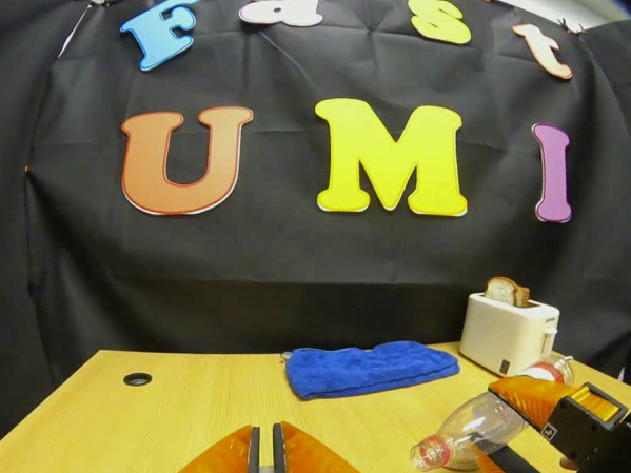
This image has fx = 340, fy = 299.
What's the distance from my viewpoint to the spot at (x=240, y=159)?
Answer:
0.701 m
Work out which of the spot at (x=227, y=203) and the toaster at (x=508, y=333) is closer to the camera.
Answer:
the toaster at (x=508, y=333)
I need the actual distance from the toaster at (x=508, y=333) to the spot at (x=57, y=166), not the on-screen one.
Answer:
1.067 m
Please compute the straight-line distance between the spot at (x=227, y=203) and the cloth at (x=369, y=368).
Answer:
0.466 m
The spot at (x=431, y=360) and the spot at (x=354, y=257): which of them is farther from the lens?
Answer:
the spot at (x=354, y=257)
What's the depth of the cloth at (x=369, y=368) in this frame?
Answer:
0.567 m
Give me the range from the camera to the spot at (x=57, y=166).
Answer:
0.623 m
